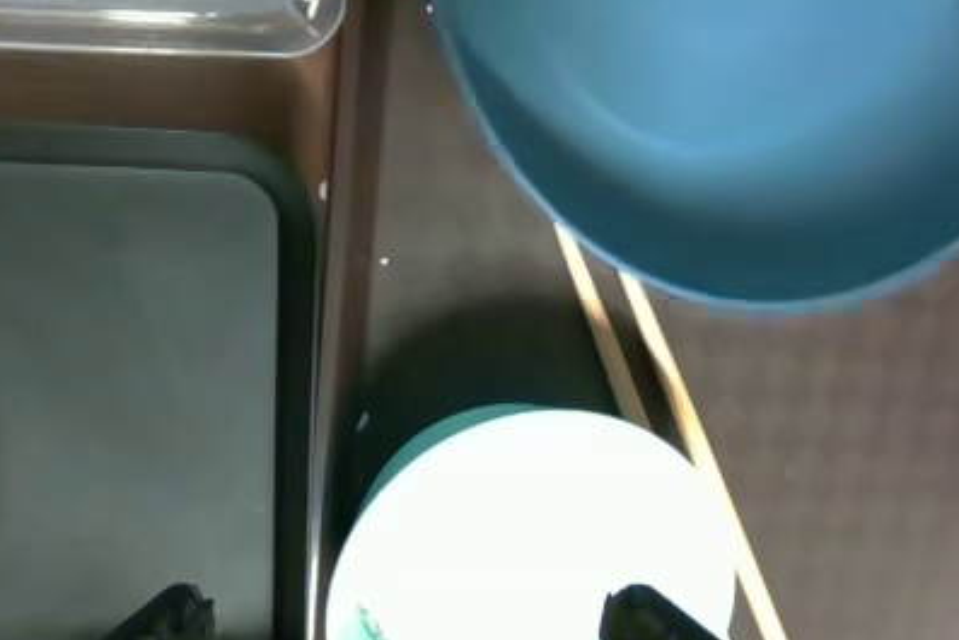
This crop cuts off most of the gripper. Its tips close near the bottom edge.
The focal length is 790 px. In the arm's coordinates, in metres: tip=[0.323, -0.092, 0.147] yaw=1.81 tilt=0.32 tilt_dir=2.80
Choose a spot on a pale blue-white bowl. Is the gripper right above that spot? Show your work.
Pale blue-white bowl: pixel (508, 554)
Where the gripper would land: (314, 367)
Gap right in the image ≈ 0.065 m
Gap up in the image ≈ -0.067 m
Image right, in the arm's axes = (cos(yaw), sin(yaw)) = (cos(1.81), sin(1.81)) = (-0.237, 0.972)
Image up, in the arm's axes = (-sin(yaw), cos(yaw)) = (-0.972, -0.237)
Move = gap right × image right + gap up × image up = 0.065 × (-0.237, 0.972) + (-0.067) × (-0.972, -0.237) = (0.050, 0.079) m
Target = tip + move = (0.323, -0.092) + (0.050, 0.079) = (0.373, -0.013) m
Length of the move = √(0.050² + 0.079²) = 0.093 m
Lined up (within 0.02 m)? 0.093 ≥ 0.02, so no
